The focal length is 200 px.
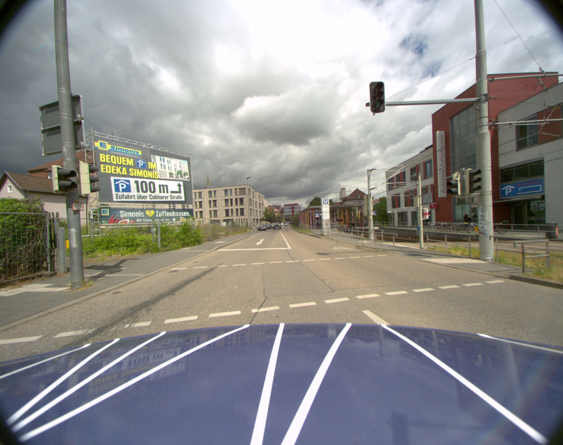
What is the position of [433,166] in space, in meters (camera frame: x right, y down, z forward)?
(22.84, -8.71, 29.92)

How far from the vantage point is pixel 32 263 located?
593cm

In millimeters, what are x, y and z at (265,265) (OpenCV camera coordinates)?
(-685, 1635, 7986)

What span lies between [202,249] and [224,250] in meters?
1.39

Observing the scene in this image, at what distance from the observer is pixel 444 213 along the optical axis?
27254mm

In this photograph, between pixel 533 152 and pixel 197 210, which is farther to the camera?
pixel 197 210

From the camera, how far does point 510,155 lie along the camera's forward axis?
19803 mm

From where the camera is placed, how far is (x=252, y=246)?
580 inches

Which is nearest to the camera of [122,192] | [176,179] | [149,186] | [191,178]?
[122,192]

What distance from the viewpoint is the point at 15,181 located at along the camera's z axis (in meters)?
17.2

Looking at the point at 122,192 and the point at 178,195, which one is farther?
the point at 178,195

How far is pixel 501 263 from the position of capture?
6.81 meters

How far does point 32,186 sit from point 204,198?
166 ft

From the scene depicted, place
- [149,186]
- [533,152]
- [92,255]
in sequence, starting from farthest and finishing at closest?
[533,152]
[149,186]
[92,255]

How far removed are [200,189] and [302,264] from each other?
68.3 metres

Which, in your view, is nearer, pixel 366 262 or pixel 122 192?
pixel 366 262

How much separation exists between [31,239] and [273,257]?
810 cm

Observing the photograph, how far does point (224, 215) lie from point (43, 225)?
203ft

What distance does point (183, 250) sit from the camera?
1244cm

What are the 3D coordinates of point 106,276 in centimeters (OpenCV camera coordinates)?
(-598, 174, 673)

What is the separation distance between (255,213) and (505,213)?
63387 millimetres

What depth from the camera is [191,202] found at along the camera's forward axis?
55.0ft

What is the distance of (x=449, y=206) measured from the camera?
26468 millimetres
